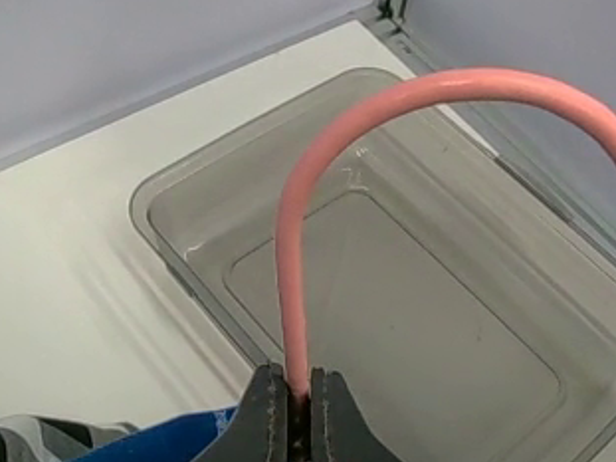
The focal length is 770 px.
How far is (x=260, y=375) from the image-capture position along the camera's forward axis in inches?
5.44

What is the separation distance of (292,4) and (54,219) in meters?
0.368

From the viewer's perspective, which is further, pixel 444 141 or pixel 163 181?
pixel 444 141

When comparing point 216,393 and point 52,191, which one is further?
point 52,191

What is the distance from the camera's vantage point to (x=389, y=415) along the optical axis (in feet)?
2.153

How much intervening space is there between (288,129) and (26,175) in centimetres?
26.6

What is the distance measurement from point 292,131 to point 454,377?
0.280 metres

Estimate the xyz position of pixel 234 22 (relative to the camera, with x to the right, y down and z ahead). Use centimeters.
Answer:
(-8.0, -22.7, 86.7)

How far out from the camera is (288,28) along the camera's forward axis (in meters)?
0.929

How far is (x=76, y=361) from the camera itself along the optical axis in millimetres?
663

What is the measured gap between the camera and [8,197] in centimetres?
76.0

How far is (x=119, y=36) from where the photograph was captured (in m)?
0.781

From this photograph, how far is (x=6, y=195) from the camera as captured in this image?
29.98 inches

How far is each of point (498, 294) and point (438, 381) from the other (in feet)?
0.381

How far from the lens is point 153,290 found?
71.1 cm

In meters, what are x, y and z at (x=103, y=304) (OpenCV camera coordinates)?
(-0.185, 0.067, 0.699)
